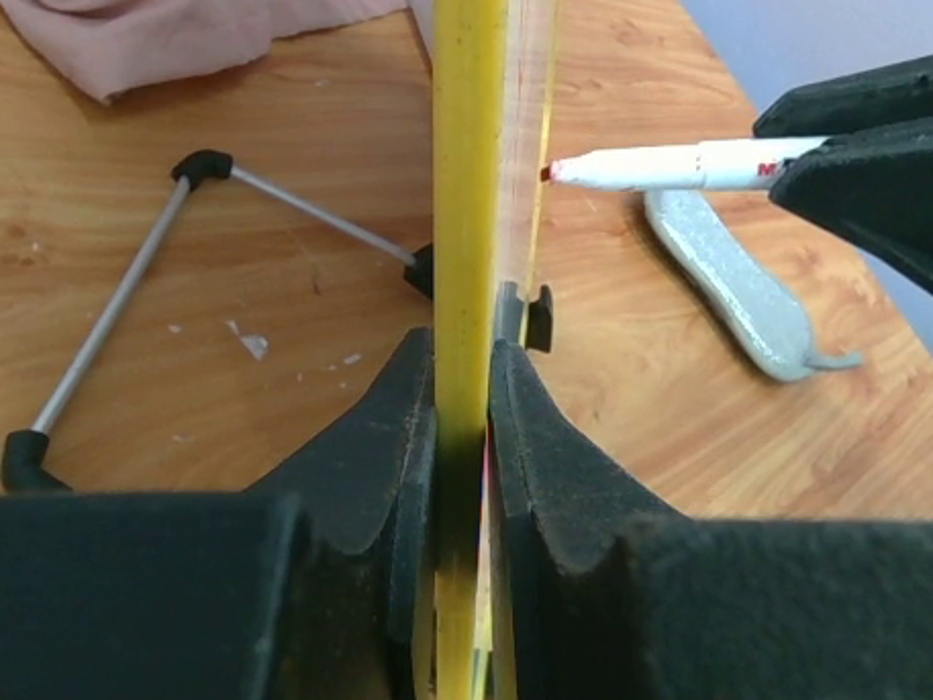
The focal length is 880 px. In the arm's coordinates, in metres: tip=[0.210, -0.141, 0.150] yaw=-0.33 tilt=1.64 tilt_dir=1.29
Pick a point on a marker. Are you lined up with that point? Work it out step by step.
Marker: at (735, 164)
Going straight down, the gripper lands at: (140, 630)
Offset right in the image ≈ 0.034 m
Offset up in the image ≈ 0.036 m
Image right, in the arm's axes = (cos(yaw), sin(yaw)) = (cos(-0.33), sin(-0.33)) = (0.946, -0.324)
Image up, in the arm's axes = (-sin(yaw), cos(yaw)) = (0.324, 0.946)
Move = offset right * image right + offset up * image up = 0.034 * (0.946, -0.324) + 0.036 * (0.324, 0.946) = (0.044, 0.023) m
New position = tip + move = (0.210, -0.141) + (0.044, 0.023) = (0.254, -0.118) m
Distance to move = sqrt(0.044^2 + 0.023^2) = 0.050 m
Lined up (within 0.02 m)? 0.050 >= 0.02, so no
